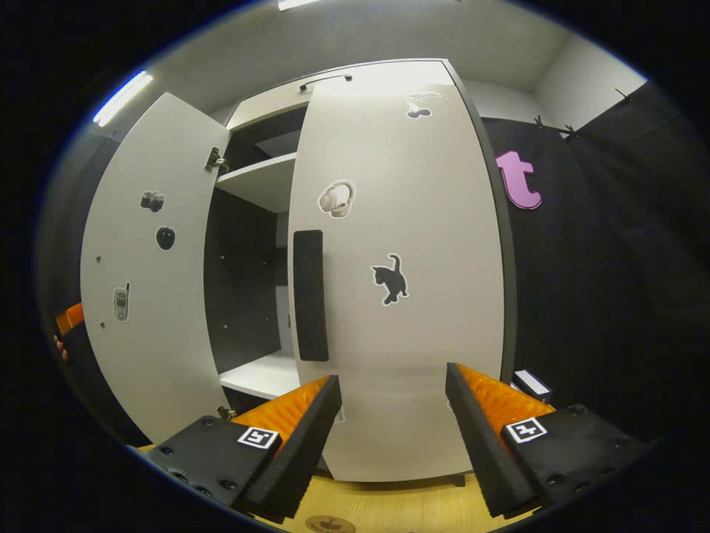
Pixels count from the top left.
Q: In terms of distance from the camera, does the spot at pixel <421, 263> exceed the spot at pixel <303, 101>?
(A) No
(B) Yes
A: (A) No
Q: Compute the depth of the spot at pixel <274, 434> in camera coordinates.
(A) 4.8 centimetres
(B) 10.0 centimetres
(C) 6.9 centimetres
(D) 14.4 centimetres
A: (C) 6.9 centimetres
Q: Measured from the camera, is the spot at pixel <457, 354> farther than the spot at pixel <298, 221>?
(A) Yes
(B) No
A: (B) No
Q: closest to cam between the spot at pixel <352, 178> and the spot at pixel <567, 386>?
(A) the spot at pixel <352, 178>
(B) the spot at pixel <567, 386>
A: (A) the spot at pixel <352, 178>
Q: Find the distance between the spot at pixel <457, 354> and the spot at pixel <303, 101>.
(A) 55.7 centimetres
(B) 113.1 centimetres
(C) 229.5 centimetres
A: (A) 55.7 centimetres
